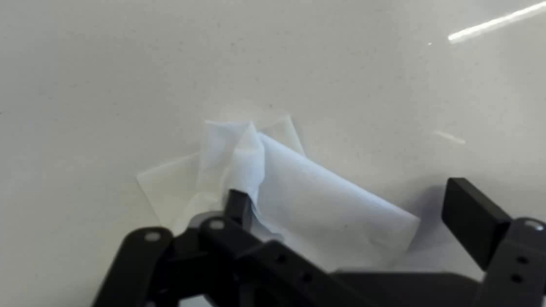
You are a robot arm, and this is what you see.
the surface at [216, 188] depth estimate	175 mm
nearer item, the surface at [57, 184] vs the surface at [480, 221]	the surface at [480, 221]
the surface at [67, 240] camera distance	194 mm
